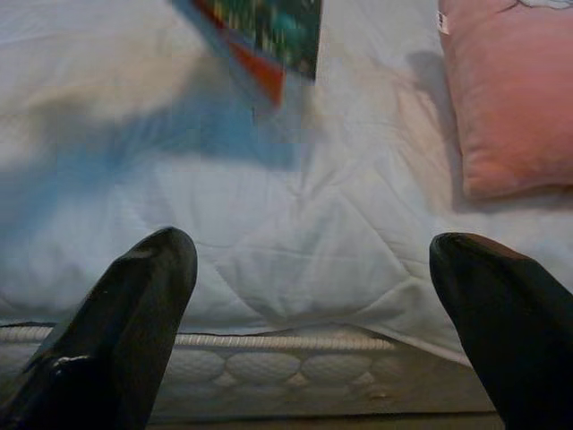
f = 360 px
In terms of distance from the camera, does the spot at pixel (315, 60) exceed the spot at pixel (242, 43)? True or false?
True
Is the spot at pixel (414, 131) out past 40 in from the camera? True or false?
False
Check which of the spot at pixel (411, 241) and the spot at pixel (414, 54) is farther from the camera. Tell me briefly.
That's the spot at pixel (414, 54).
Depth to the spot at pixel (184, 205), please. (in inches) Tell me briefly.
About 11.5 in from the camera.
distance camera the spot at pixel (21, 166)
(in inches) Tell me briefly.
About 11.5 in from the camera.
